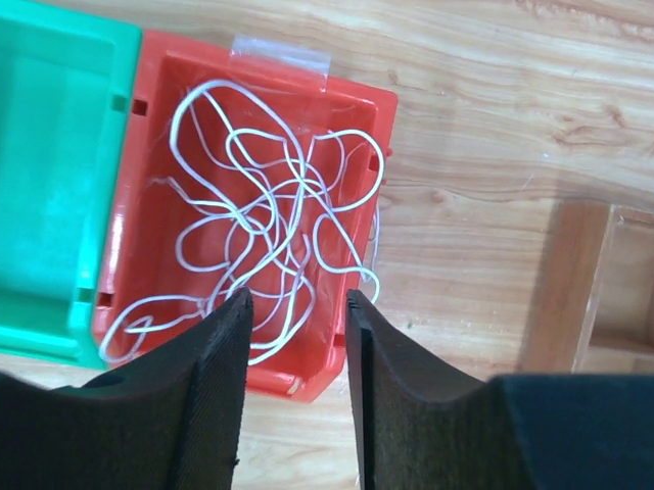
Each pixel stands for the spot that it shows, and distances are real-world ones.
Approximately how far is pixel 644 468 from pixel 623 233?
1.123ft

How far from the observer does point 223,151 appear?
0.899 feet

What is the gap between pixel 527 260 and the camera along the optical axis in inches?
12.25

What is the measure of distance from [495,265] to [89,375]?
281 mm

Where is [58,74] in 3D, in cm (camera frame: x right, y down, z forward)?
(-16.0, -10.2, 25.6)

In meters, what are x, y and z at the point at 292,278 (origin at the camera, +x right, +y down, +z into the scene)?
(-0.022, 0.021, 0.284)

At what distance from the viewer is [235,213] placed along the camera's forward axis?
0.259m

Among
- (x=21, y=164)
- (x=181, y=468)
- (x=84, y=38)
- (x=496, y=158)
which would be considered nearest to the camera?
(x=181, y=468)

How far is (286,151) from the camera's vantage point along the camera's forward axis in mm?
274

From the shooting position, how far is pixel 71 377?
28.0 centimetres

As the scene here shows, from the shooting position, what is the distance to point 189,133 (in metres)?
0.262

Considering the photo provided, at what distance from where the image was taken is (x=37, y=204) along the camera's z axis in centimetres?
26.4

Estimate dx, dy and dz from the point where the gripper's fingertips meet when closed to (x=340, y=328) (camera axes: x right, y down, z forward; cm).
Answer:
(1.6, 2.3, 7.0)

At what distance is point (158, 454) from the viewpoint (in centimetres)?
6.0

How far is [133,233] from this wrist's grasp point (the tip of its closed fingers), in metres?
0.102

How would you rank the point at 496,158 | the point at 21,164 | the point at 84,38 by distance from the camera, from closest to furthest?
the point at 84,38 → the point at 21,164 → the point at 496,158

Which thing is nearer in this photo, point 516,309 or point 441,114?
point 441,114

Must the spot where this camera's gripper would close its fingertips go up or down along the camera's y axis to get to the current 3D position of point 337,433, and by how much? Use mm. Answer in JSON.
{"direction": "down", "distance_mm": 113}

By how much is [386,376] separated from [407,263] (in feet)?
0.747

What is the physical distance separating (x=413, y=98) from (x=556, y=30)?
10.9 cm

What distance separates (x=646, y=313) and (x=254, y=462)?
0.988 feet

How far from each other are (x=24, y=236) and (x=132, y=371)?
0.242 metres

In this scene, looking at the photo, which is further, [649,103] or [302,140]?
[649,103]

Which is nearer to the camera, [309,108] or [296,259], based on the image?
[309,108]

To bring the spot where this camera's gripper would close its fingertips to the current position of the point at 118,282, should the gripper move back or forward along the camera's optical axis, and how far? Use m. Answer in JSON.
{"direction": "forward", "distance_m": 0.053}

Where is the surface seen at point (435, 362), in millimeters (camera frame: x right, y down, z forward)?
(21, 23, 87)

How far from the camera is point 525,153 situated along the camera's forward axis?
0.302m
